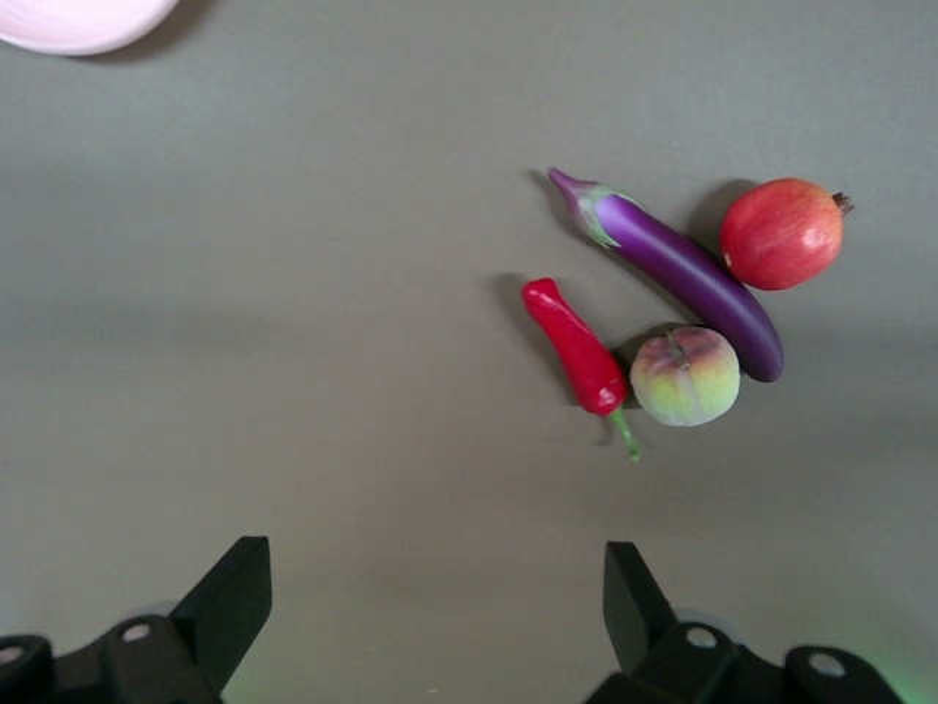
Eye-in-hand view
Operator: What's the left-right separation from the fingertips to the pink plate at (69, 28), in mm? Answer in JSON. Positive means right.
Robot: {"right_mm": -247}
Operator: What's the left-right separation from the fingertips to the red chili pepper at (594, 373), in mm? Answer in JSON. Positive means right.
Robot: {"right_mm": 102}
Operator: What's the left-right separation from the fingertips to the long purple eggplant at (607, 213), in mm? Answer in JSON. Count right as positive.
Robot: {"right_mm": 104}
